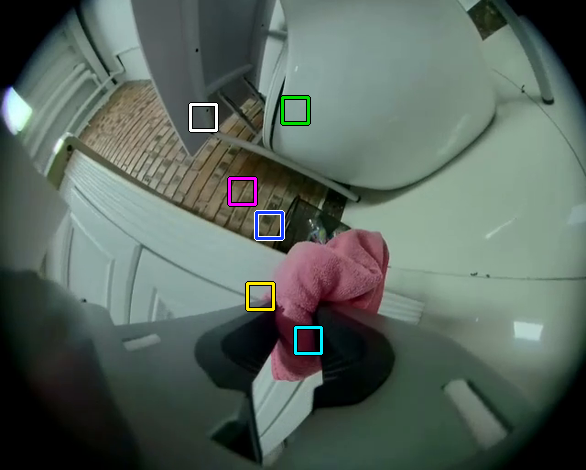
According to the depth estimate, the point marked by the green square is 219 millimetres from the camera.
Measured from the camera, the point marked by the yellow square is 121 millimetres away.
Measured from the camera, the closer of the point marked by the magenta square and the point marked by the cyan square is the point marked by the cyan square.
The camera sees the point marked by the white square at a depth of 365 millimetres.
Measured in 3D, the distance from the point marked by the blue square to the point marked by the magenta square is 203 millimetres.
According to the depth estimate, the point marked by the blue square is 617 millimetres from the camera.
